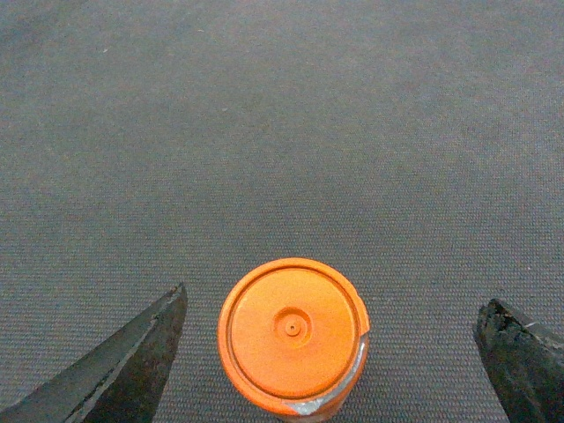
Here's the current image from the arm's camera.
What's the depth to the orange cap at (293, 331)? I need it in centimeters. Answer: Somewhere near 10.0 cm.
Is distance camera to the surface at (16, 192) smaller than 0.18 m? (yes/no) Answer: No
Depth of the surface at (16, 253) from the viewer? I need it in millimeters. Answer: Somewhere near 228 mm.
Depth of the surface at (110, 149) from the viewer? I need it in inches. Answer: Somewhere near 11.1 in.
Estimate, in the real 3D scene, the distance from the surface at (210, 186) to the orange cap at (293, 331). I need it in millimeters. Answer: Around 168 mm.
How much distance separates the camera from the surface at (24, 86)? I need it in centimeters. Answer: It's 35.3 cm away.
